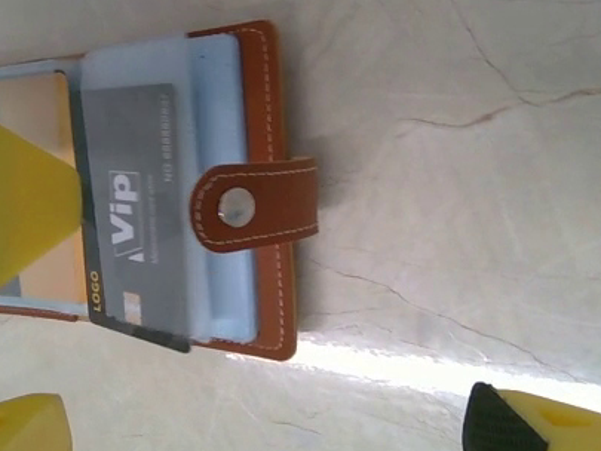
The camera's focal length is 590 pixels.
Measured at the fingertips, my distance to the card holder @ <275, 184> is 71mm.
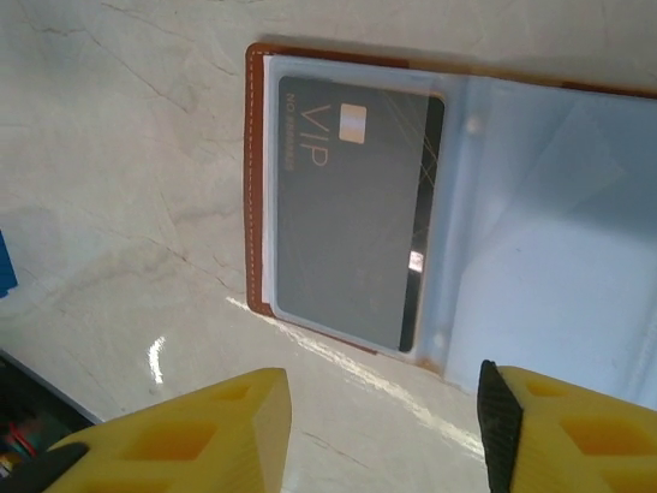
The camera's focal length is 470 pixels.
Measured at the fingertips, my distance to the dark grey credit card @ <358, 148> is 75mm.
